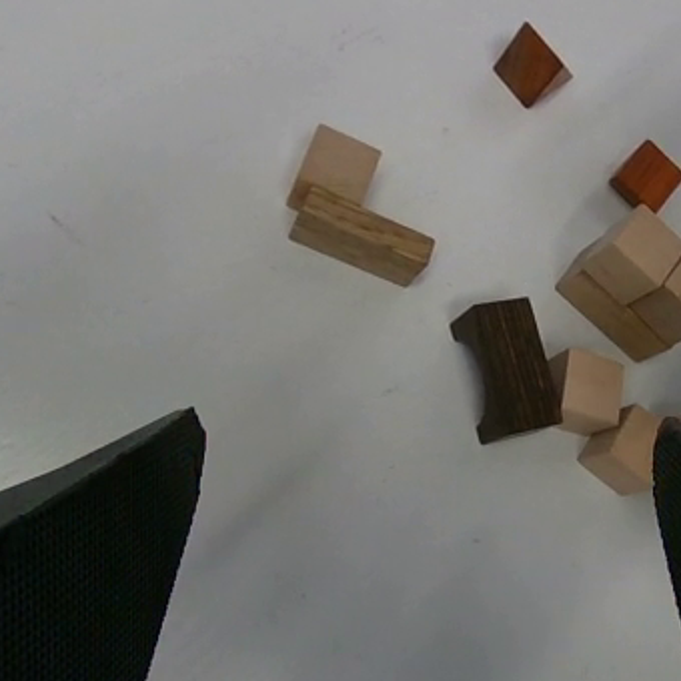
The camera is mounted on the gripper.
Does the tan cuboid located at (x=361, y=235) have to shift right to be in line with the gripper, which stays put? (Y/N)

Y

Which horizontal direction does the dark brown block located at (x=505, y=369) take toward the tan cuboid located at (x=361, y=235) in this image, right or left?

left

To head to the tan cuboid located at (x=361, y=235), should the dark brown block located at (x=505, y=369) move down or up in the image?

up

